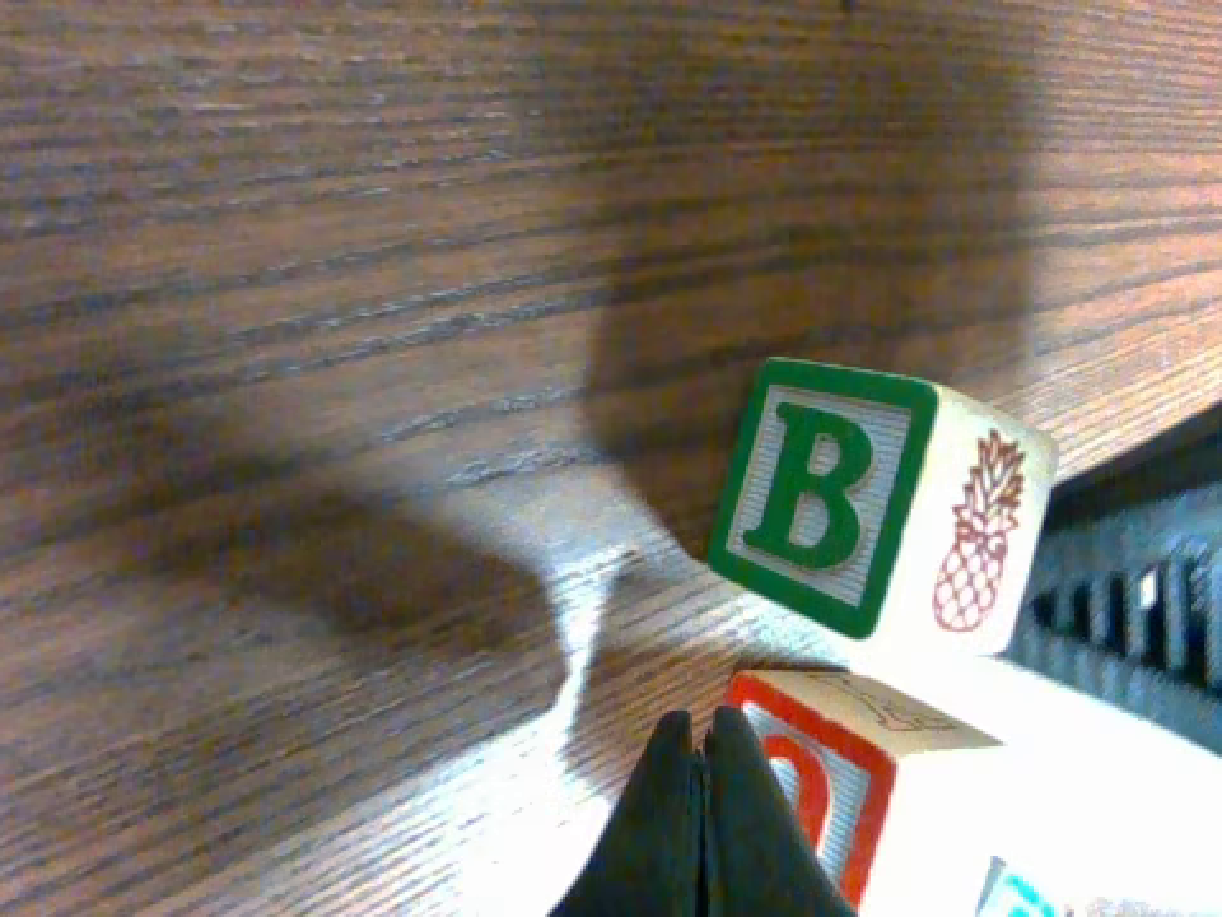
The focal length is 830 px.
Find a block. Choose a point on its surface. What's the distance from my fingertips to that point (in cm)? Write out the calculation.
Where the fingertips would meet: at (701, 753), depth ≈ 9.5 cm
Block: at (892, 480), depth ≈ 9.3 cm
Ahead = object depth − fingertip depth = 9.3 − 9.5 = -0.2 cm
Right of the fingertips ≈ 2.1 cm
Down from the fingertips ≈ -3.2 cm
Straight-line distance = √(ahead² + right² + down²) = √((-0.2)² + 2.1² + (-3.2)²) = 3.8 cm
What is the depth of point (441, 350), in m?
0.084
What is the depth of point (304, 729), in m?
0.082
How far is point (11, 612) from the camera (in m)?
0.066
